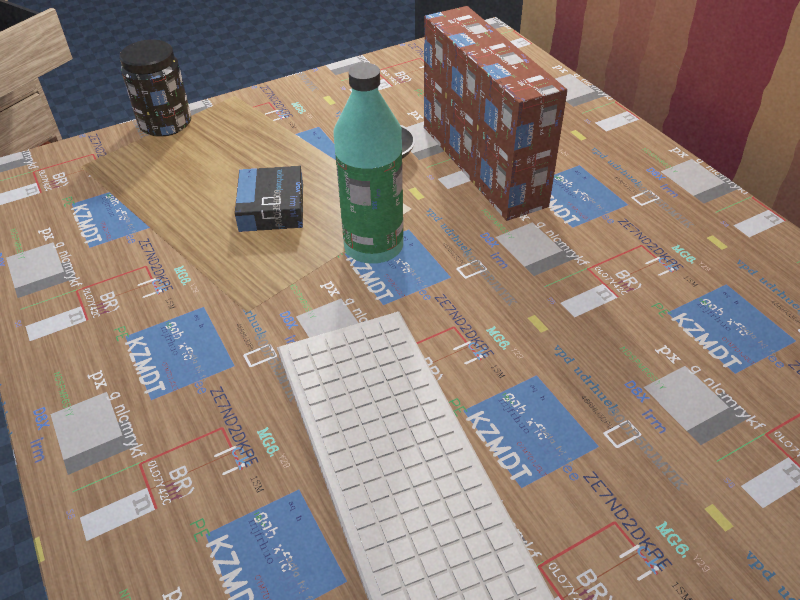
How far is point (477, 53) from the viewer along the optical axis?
857 mm

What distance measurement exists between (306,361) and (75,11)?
278.4 centimetres

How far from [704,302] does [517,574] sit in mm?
381

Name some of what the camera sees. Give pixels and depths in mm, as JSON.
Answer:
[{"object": "keyboard", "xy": [404, 471], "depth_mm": 649}, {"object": "jar", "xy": [155, 87], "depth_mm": 977}]

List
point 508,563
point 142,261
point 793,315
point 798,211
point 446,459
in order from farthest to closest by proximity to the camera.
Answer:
1. point 798,211
2. point 142,261
3. point 793,315
4. point 446,459
5. point 508,563

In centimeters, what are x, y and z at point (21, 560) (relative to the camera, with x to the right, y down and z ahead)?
(-69.2, 47.7, 139.0)

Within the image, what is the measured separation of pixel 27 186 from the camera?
0.963m

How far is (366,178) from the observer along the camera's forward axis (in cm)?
76.7

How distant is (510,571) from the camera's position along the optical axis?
1.923 feet

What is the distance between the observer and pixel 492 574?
582 mm

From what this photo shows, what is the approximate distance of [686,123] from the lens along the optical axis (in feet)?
3.488

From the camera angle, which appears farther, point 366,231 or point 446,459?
point 366,231

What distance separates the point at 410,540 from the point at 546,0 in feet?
3.129

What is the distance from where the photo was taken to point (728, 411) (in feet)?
2.309

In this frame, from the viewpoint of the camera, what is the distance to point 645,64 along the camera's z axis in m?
1.092

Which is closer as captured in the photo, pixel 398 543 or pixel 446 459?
pixel 398 543

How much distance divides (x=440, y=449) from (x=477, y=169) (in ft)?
1.295

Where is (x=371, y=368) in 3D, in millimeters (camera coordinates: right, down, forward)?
(-27, 65, 726)
